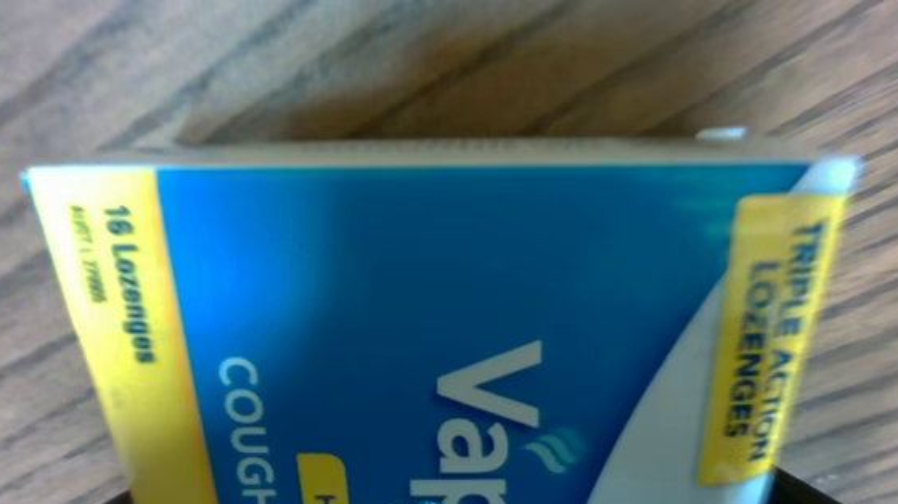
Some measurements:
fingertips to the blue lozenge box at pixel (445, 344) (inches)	2.0
